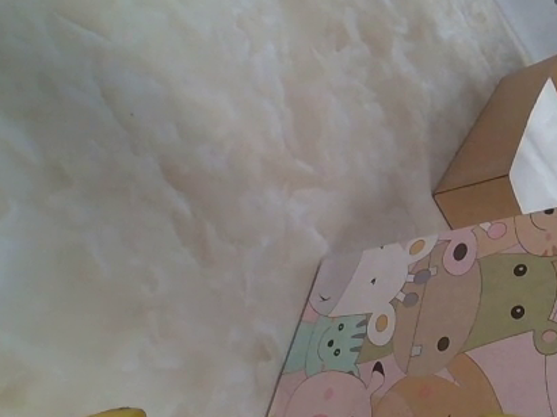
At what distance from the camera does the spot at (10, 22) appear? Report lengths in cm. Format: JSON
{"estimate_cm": 21.7}
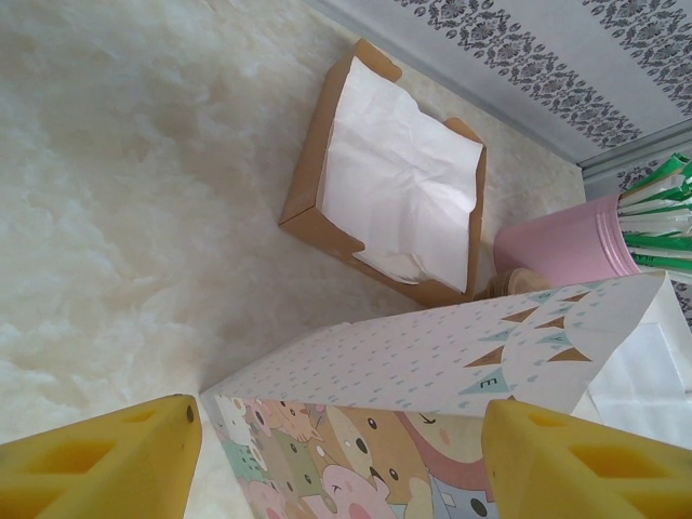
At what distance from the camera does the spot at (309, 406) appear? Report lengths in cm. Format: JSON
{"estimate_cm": 19.6}
